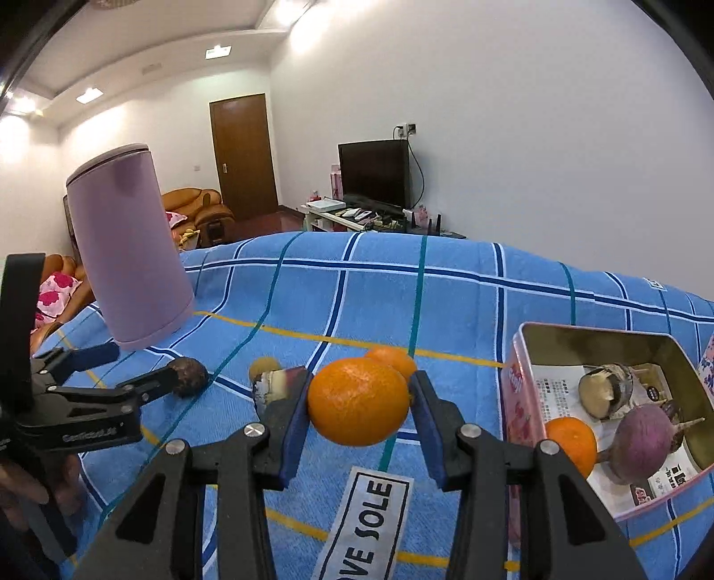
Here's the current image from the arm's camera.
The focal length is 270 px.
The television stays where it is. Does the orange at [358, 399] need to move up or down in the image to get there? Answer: up
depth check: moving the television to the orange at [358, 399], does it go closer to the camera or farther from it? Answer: closer
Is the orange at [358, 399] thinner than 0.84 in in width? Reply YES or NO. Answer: NO
